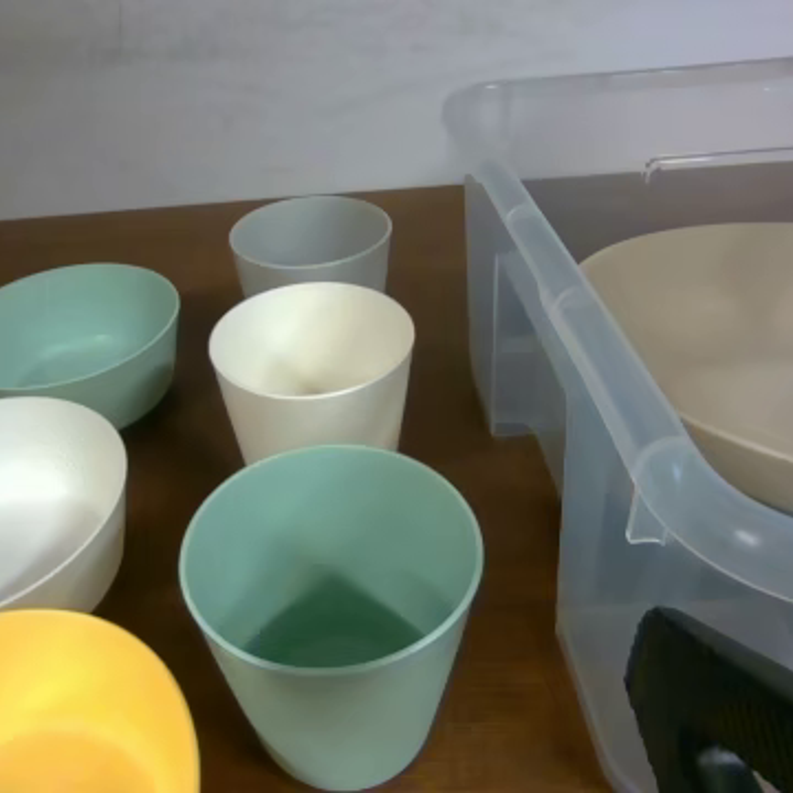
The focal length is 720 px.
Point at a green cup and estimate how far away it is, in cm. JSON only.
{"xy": [331, 542], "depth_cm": 23.2}
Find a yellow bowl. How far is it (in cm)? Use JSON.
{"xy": [71, 723], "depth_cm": 23.3}
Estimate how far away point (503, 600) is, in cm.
26.4
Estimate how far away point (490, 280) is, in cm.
29.2
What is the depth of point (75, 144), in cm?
57.2
